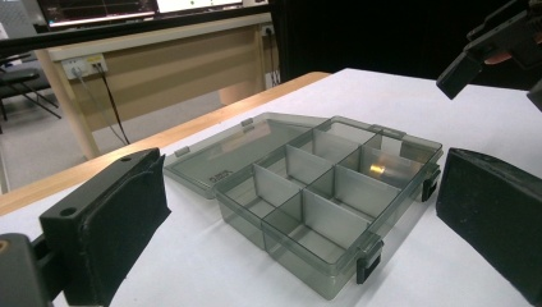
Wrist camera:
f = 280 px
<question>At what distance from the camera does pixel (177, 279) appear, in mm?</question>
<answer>Around 222mm</answer>
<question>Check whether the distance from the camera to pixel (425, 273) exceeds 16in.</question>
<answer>Nope</answer>
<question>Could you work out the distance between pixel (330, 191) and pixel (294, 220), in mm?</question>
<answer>Around 54mm</answer>
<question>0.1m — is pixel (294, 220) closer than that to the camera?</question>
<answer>Nope</answer>
